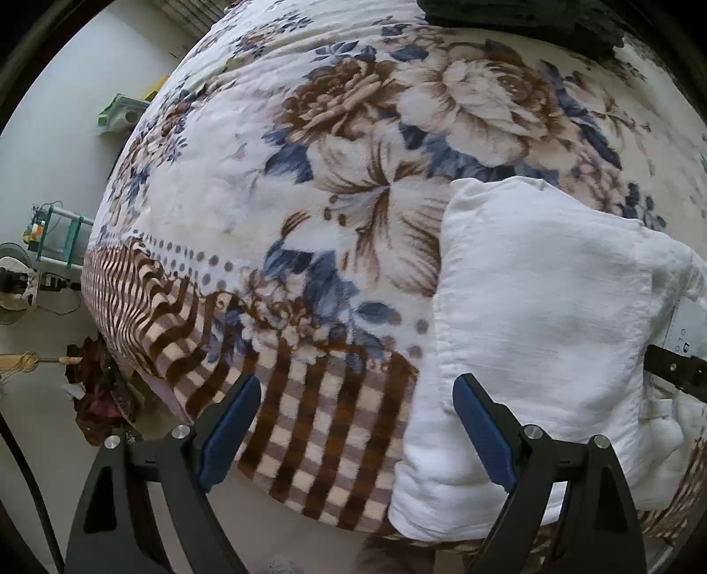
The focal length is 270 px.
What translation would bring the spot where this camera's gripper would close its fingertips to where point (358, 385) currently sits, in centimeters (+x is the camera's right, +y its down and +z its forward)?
(0.1, 2.7, 5.5)

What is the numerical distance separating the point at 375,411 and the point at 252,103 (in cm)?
41.1

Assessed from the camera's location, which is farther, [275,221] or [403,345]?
[275,221]

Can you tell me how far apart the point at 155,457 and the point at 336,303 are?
16.1cm

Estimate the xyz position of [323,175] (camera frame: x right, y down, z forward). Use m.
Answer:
(-0.031, -0.113, 0.225)

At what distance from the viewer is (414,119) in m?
0.21

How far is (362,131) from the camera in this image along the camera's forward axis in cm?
22.0

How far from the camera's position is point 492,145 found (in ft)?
0.59

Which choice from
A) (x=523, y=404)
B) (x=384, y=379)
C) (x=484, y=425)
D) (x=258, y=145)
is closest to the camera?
(x=484, y=425)

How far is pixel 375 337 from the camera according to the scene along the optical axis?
18.8 centimetres

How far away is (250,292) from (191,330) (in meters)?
0.09

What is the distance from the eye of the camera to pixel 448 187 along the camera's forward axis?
0.19m

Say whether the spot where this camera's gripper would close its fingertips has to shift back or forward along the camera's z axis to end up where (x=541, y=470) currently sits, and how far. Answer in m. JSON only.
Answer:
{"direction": "back", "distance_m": 0.081}

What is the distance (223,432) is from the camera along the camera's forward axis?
7.5 centimetres

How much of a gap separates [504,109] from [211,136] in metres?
0.39

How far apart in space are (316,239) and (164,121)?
59.5 centimetres

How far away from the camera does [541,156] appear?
166mm

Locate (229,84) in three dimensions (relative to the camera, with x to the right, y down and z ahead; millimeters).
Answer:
(-230, -387, 327)

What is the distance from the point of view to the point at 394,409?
0.17 metres

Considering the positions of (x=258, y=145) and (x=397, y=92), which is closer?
(x=397, y=92)

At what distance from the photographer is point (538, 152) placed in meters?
0.17

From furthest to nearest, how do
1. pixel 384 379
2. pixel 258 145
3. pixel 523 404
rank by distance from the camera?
pixel 258 145 > pixel 384 379 > pixel 523 404

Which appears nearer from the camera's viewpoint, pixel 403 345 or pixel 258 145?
pixel 403 345

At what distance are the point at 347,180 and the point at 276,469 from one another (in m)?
0.26

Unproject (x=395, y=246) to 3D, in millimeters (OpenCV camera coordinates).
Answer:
(29, -39, 195)

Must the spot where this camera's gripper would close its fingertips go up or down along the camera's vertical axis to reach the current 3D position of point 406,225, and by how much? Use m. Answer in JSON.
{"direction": "up", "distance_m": 0.090}

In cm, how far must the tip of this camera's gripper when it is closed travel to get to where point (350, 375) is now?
6.1
